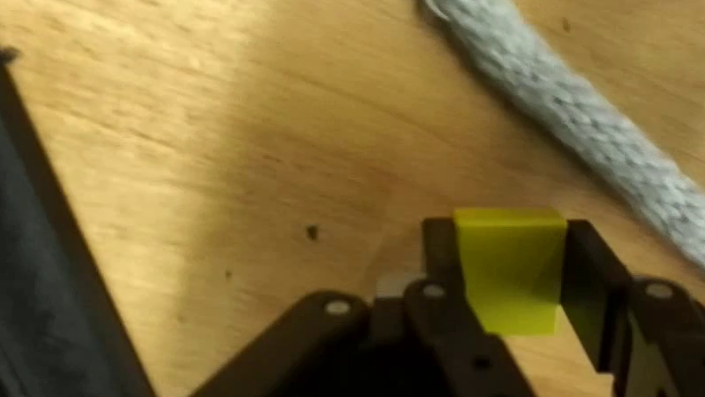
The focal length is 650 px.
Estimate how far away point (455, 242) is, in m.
0.153
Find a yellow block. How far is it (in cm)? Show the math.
Pixel: (511, 277)
Endpoints: (510, 209), (510, 336)
Size in the image = 336 - 209 = 127 px
Real size ~ 3.5 cm
Depth = focal length * real size / size in the image = 650 * 3.5 / 127 = 17.9 cm
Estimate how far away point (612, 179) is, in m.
0.192
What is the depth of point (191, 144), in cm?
17.9
